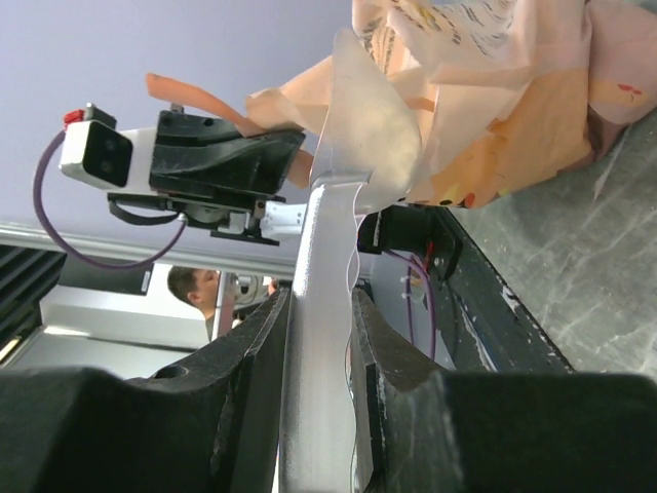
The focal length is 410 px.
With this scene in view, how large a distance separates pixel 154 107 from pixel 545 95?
0.702 m

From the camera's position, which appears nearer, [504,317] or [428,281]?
[504,317]

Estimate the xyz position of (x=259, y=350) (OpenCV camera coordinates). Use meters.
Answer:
(-0.016, 0.023, 0.086)

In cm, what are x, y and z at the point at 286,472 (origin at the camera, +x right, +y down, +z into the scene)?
(-1.3, 6.1, 10.6)

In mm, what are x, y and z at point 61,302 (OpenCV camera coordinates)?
(-2145, 453, 3113)

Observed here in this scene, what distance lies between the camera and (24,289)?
2968 mm

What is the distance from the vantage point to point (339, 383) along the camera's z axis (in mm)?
119

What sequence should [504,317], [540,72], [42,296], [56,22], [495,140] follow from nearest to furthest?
[540,72], [495,140], [504,317], [56,22], [42,296]

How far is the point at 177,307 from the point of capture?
10.500ft

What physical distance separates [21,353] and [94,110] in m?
3.565

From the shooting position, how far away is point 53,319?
3.169 metres

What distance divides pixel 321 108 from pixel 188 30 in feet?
1.976

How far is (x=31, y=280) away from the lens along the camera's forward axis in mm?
3010

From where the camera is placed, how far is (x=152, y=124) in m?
0.748

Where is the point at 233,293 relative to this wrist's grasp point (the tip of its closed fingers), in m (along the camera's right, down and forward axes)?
(-0.265, 0.110, 0.915)

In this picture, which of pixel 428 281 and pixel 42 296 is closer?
pixel 428 281

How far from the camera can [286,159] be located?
0.301 meters

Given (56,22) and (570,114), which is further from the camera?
(56,22)

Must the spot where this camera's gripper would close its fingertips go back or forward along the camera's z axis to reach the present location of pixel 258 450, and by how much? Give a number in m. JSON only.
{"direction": "back", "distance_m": 0.065}

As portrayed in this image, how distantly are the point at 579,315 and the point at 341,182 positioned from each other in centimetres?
21.2

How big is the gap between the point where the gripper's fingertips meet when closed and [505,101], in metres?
0.149

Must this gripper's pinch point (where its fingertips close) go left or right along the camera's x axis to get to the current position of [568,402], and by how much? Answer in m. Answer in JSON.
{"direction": "right", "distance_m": 0.024}

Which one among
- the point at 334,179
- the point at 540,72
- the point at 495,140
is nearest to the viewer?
the point at 334,179

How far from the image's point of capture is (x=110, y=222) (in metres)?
0.808

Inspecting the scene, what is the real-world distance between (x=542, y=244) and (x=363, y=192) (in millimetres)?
225

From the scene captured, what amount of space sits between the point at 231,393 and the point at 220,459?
0.034ft

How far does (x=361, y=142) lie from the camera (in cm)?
16.6
